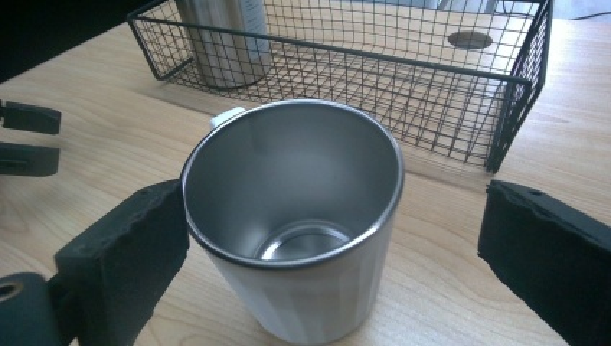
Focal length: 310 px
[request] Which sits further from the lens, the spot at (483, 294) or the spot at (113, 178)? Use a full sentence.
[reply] When the spot at (113, 178) and the spot at (483, 294) are compared by camera distance, the farther is the spot at (113, 178).
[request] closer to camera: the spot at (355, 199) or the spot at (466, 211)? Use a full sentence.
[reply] In this photo, of the spot at (355, 199) and the spot at (466, 211), the one closer to the camera is the spot at (355, 199).
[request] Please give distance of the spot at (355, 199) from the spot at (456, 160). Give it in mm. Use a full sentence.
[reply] As the crow flies, the spot at (355, 199) to the spot at (456, 160) is 119 millimetres.
